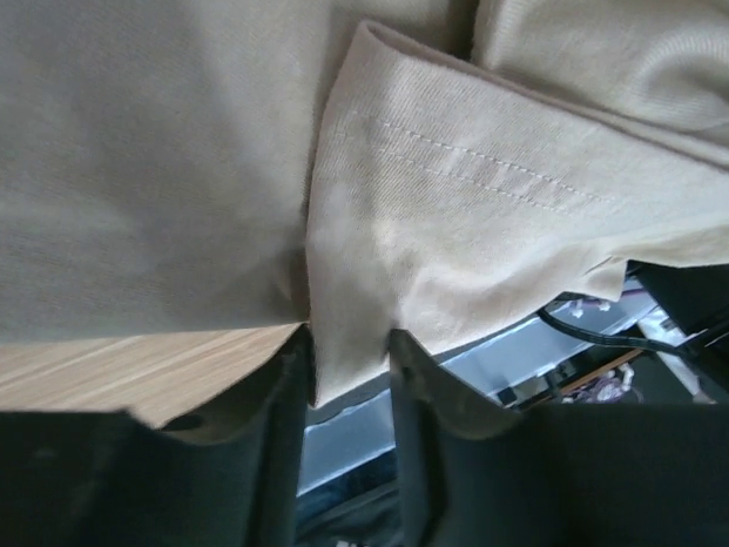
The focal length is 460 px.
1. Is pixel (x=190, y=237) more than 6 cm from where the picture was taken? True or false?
True.
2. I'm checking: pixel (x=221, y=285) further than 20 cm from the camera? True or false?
False.
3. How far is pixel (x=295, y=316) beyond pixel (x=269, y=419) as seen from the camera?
Pixel (x=295, y=316) is 6.4 cm farther back.
